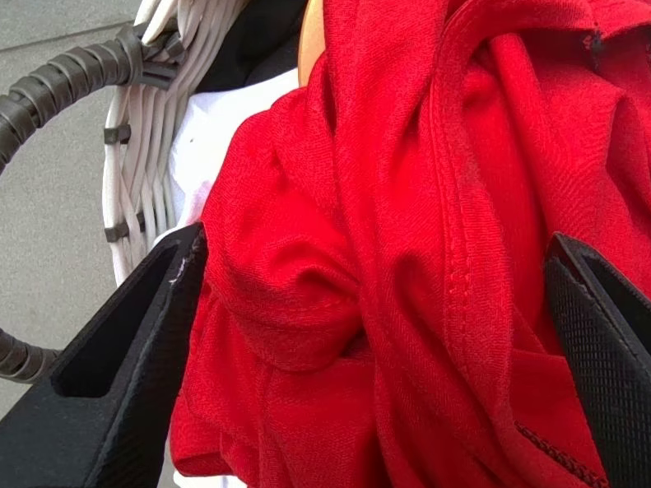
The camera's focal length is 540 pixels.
**Find the depth of point (431,69).
Options: 0.201 metres | 0.128 metres**
0.128 metres

**What's the straight distance from point (248,369) over to point (370,197)?
Options: 0.071 metres | 0.037 metres**
0.071 metres

**Depth to point (647,145), please.
Options: 0.032 metres | 0.140 metres | 0.067 metres**
0.140 metres

